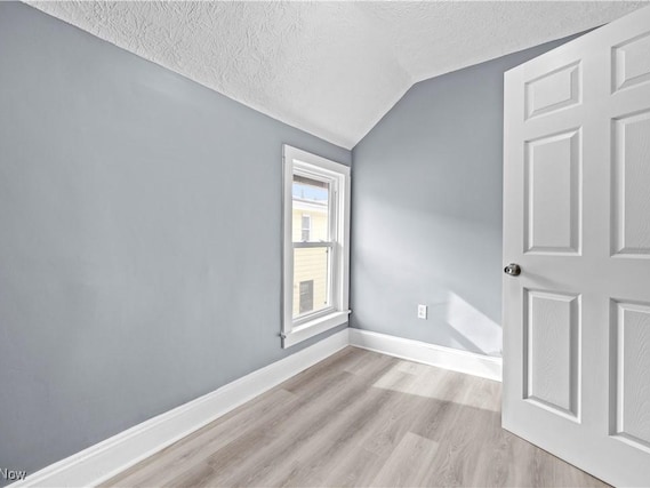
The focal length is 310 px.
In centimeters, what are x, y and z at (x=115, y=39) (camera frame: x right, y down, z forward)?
(-97, -95, 144)

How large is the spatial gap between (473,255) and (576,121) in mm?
1181

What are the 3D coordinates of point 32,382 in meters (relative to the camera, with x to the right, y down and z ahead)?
(-1.17, 0.55, 1.25)

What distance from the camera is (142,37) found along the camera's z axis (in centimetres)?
148

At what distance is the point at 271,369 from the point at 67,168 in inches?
66.7

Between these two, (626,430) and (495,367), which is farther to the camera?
(495,367)

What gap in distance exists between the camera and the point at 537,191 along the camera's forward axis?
163 cm

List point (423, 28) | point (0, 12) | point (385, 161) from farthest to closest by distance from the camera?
point (385, 161) → point (423, 28) → point (0, 12)

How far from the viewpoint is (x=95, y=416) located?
1.42 metres

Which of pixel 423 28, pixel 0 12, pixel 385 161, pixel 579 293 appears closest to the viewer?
pixel 0 12

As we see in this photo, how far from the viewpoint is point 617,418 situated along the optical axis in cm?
138

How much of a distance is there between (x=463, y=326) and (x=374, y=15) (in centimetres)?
236

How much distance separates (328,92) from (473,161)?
49.5 inches

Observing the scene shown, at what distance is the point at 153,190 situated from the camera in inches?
63.3

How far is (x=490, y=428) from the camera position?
5.89 ft

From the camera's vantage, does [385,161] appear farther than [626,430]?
Yes

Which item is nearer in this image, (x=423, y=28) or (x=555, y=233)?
(x=555, y=233)

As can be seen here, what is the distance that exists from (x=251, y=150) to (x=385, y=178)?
4.33ft

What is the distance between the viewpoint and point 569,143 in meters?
1.52

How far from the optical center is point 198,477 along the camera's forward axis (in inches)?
56.7

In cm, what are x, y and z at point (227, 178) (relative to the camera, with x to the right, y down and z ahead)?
(-62, -41, 197)

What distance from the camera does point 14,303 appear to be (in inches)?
47.2

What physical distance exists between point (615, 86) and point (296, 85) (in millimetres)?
1731
